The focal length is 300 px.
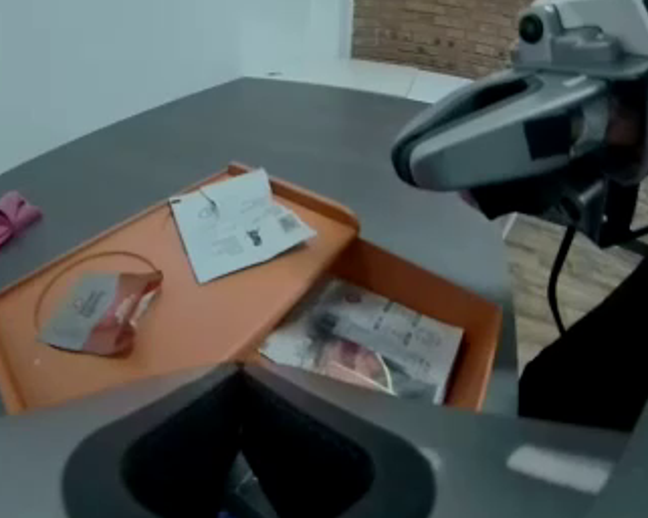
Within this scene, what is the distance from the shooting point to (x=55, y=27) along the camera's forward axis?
31.5 centimetres

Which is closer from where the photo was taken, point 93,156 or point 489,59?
point 93,156

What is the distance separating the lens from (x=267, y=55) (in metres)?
1.004

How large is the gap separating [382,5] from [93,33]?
1.446 meters

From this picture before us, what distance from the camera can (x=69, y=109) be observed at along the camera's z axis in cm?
42.3

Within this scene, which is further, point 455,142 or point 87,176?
point 87,176

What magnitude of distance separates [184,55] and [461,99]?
799mm

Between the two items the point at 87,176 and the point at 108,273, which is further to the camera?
the point at 87,176

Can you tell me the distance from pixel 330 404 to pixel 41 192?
0.495 meters

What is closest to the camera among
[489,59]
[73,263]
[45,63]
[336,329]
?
[73,263]

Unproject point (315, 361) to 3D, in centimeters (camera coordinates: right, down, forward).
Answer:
(-0.4, 7.0, 21.0)

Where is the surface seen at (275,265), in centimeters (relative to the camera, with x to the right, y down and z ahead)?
(-3.1, 0.4, 19.6)

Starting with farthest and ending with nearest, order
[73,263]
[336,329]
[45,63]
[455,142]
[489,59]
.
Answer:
[489,59] > [45,63] > [336,329] > [73,263] > [455,142]

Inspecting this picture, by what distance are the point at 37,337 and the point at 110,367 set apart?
0.052 m

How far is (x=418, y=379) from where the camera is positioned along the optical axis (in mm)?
211

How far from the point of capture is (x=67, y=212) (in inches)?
11.81

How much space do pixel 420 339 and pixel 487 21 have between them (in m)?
1.700

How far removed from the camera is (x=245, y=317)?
0.542 feet

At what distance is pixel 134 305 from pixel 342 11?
5.602 ft

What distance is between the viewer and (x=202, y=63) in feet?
2.372

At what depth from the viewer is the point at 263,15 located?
0.888 m

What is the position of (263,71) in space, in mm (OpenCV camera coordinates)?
(-198, -707, 1008)

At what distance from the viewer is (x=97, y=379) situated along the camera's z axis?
0.119 meters
